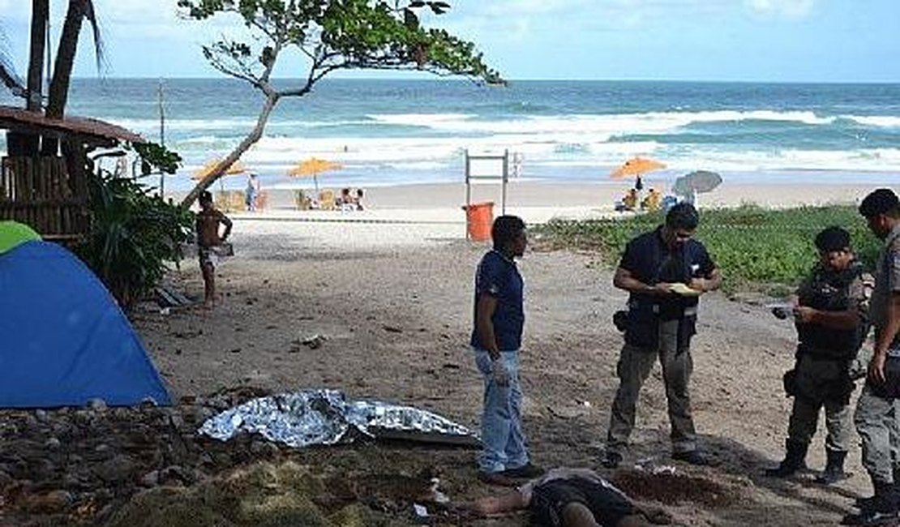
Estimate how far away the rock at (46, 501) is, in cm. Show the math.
Edges: (26, 505), (72, 498)
Physical size ~ 22.6 cm
Size in pixels = sqrt((72 - 26)**2 + (505 - 498)**2) = 47 px
Focal length ~ 1210 px
Depth = focal length * physical size / size in pixels = 1210 * 22.6 / 47 = 581.8 cm
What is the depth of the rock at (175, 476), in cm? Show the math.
Edges: (159, 472), (196, 478)
Physical size ~ 18.8 cm
Size in pixels = sqrt((196 - 159)**2 + (478 - 472)**2) = 37 px
Depth = focal length * physical size / size in pixels = 1210 * 18.8 / 37 = 614.8 cm
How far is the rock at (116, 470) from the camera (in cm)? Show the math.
Edges: (98, 477), (135, 462)
Physical size ~ 20.6 cm
Size in pixels = sqrt((135 - 98)**2 + (477 - 462)**2) = 40 px
Depth = focal length * physical size / size in pixels = 1210 * 20.6 / 40 = 623.1 cm
